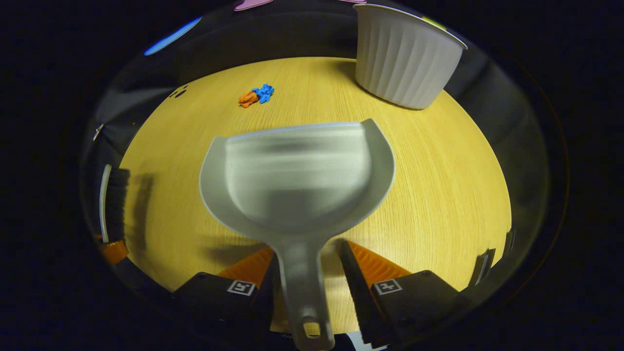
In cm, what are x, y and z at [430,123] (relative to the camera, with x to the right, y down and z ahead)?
(23.0, -12.3, 22.0)

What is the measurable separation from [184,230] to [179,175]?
99 millimetres

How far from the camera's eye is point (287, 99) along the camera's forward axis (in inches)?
9.51

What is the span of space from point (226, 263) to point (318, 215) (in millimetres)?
125

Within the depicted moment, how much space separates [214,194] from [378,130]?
19.5 centimetres

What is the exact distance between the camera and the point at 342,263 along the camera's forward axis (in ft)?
0.40

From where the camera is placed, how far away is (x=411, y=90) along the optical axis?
187mm

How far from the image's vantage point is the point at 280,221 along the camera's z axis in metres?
0.15

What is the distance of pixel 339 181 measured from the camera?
6.58 inches

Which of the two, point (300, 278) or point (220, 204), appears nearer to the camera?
point (300, 278)

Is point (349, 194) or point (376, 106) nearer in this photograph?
point (349, 194)

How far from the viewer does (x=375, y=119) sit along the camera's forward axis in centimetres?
21.7

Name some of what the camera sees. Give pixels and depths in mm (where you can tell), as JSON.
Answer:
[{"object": "trash", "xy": [255, 95], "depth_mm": 226}, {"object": "dustpan", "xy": [298, 180], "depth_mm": 169}, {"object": "white ribbed garbage bin", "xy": [404, 63]}]

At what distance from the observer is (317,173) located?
6.73 inches

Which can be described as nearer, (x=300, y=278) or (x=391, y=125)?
(x=300, y=278)

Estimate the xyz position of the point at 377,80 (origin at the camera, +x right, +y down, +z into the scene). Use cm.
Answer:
(11.6, -20.1, 20.7)

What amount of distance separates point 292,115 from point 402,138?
0.569 ft

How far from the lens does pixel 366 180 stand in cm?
16.4
